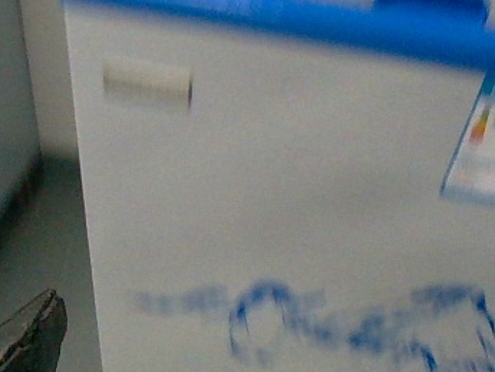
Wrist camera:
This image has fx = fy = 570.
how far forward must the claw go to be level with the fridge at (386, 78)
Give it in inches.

11.4 in.

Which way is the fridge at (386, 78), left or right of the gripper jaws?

Right.

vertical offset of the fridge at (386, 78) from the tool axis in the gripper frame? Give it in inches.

2.1 in down.

